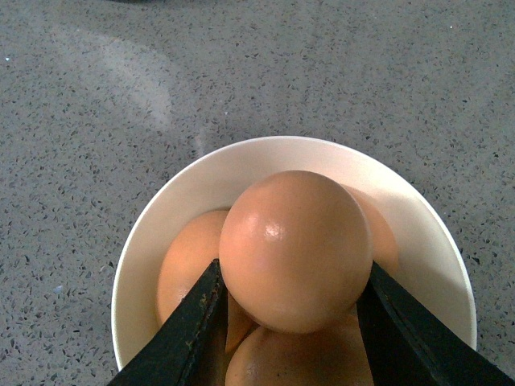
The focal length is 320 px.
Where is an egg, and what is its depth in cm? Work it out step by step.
Location: (295, 248)
Opposite edges: (295, 170), (295, 332)
Span in the image = 332 − 170 = 162 px
Physical span ≈ 3.9 cm
Depth = focal length × physical span / span in the image = 320 × 3.9 / 162 = 7.7 cm
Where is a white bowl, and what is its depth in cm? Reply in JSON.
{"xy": [433, 275], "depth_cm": 11.3}
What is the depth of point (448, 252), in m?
0.11
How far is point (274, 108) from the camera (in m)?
0.20
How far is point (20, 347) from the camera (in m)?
0.14
